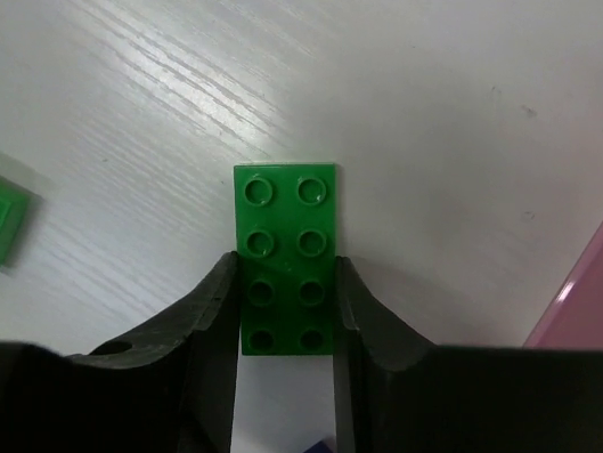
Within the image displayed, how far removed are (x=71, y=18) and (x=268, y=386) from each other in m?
0.138

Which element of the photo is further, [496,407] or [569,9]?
[569,9]

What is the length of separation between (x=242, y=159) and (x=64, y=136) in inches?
2.29

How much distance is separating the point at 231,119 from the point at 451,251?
3.33 inches

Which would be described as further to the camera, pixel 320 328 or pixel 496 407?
pixel 320 328

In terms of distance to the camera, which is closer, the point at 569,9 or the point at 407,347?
the point at 407,347

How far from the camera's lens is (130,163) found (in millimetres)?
145

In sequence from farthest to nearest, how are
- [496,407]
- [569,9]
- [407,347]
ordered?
[569,9]
[407,347]
[496,407]

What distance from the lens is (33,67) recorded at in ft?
0.457

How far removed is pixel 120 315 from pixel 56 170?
2.10 inches

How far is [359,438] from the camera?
0.218 ft

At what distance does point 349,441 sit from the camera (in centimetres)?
8.1

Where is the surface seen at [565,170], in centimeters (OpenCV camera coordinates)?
(8.6, -1.8, 14.3)

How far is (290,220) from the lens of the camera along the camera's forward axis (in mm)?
141

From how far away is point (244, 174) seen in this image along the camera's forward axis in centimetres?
13.8

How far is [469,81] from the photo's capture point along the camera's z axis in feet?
0.452

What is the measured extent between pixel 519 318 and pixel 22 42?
187 mm

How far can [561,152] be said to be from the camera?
14.2cm

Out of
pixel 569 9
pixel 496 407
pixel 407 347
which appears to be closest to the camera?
pixel 496 407

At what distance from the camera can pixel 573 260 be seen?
0.150m

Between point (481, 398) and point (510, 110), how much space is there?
0.130 meters

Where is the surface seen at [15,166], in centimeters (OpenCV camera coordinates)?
(-9.4, -2.0, 14.6)

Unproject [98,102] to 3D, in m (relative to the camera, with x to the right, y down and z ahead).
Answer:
(-0.065, -0.040, 0.141)
